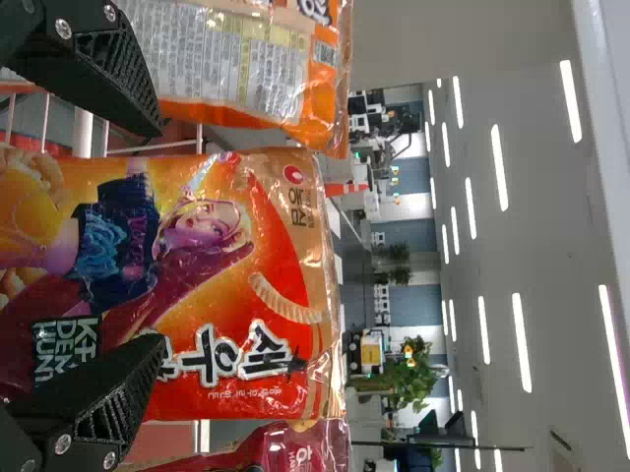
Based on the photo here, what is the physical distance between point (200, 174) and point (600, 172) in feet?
0.764

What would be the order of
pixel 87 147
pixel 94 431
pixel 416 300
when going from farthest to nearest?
pixel 416 300 → pixel 87 147 → pixel 94 431

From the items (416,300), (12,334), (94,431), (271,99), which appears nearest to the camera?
(94,431)

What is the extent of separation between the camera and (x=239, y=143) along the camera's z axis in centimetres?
113.4

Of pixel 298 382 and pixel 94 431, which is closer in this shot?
pixel 94 431

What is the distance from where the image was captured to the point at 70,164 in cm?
21.0

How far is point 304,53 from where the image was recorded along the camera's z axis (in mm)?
237

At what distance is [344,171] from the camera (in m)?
5.530

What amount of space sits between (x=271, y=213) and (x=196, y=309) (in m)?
0.068

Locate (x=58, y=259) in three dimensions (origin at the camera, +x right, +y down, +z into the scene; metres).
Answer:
(-0.133, 0.013, 0.195)

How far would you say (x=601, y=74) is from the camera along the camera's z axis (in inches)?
9.15

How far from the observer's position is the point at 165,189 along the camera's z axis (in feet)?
0.706

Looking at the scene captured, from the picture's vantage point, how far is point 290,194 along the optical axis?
238 millimetres

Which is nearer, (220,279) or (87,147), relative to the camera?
(220,279)

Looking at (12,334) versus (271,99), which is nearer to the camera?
(12,334)

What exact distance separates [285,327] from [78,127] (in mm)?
223

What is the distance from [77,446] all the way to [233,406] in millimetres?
118

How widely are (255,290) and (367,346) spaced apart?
6.667 metres

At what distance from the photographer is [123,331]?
193 mm

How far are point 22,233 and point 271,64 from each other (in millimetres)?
162

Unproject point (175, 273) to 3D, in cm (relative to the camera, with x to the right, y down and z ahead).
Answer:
(-7.6, 2.1, 20.5)

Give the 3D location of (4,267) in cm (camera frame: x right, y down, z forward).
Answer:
(-15.7, 1.7, 19.2)

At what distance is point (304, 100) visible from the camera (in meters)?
0.242
